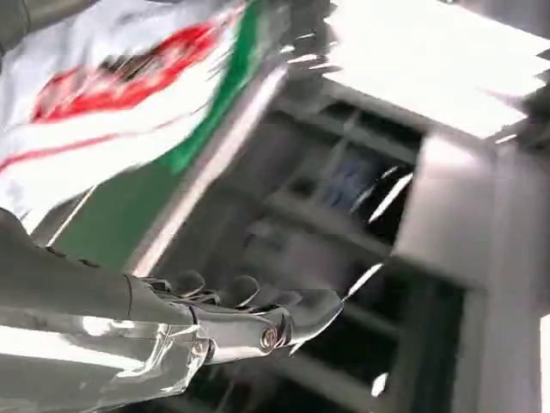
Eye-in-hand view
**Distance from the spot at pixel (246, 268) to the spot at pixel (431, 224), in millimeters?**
1531 mm

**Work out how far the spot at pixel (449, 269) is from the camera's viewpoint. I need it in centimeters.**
289.1 cm

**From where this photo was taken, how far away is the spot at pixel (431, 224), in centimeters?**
309.2 cm

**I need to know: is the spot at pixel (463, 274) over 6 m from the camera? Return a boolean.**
false

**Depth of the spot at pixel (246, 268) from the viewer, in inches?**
113.7 in

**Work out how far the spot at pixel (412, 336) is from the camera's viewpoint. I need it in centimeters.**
263.0 cm

